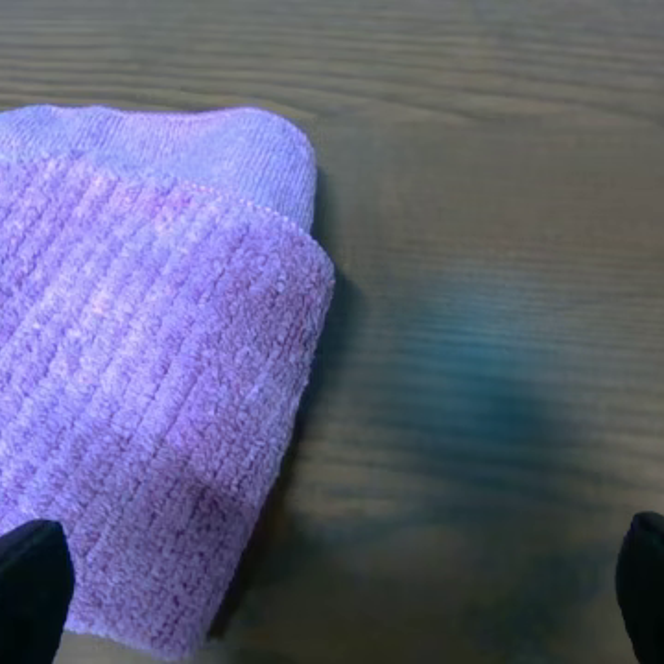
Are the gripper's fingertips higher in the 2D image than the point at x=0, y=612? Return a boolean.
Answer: true
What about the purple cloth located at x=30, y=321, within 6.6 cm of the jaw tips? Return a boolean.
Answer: false
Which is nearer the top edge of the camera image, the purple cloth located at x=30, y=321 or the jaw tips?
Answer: the purple cloth located at x=30, y=321
